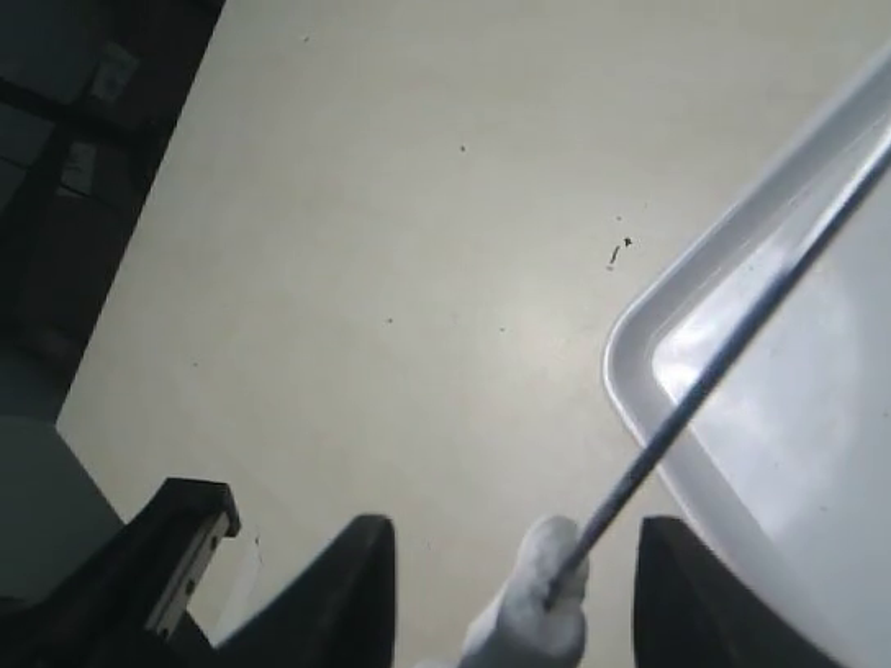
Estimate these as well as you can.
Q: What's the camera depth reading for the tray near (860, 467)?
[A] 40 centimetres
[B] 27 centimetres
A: B
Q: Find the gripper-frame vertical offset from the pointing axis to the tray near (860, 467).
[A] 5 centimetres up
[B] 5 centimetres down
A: B
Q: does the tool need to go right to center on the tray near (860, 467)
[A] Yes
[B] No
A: A
